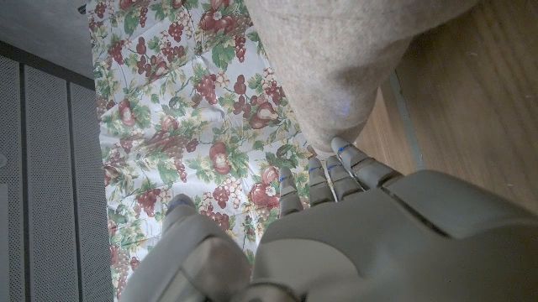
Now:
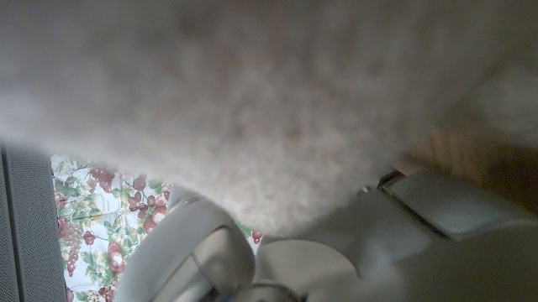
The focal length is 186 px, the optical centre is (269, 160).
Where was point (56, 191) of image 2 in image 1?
[109, 219]
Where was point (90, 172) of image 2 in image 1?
[136, 198]
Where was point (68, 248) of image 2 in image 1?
[117, 275]
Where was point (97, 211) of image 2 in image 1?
[142, 236]
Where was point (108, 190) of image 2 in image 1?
[151, 214]
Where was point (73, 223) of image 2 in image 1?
[122, 249]
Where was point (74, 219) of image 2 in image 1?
[122, 245]
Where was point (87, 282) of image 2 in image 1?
out of view
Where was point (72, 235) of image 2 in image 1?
[121, 261]
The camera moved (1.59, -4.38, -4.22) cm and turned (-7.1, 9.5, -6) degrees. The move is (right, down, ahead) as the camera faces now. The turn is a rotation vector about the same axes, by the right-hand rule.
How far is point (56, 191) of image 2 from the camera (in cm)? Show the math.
Match in image 1: (109, 219)
Lens distortion: small
Without the rotation = (109, 219) rotated by (7.1, -9.5, 6) degrees = (47, 182)
Parallax in x = 47 − 56 = -9 px, too small to triangulate
Depth ≈ 60.7 cm
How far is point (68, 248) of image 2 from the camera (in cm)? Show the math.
Match in image 1: (117, 275)
Lens distortion: small, but non-square pixels can throw off triangulation
Depth ≈ 60.2 cm
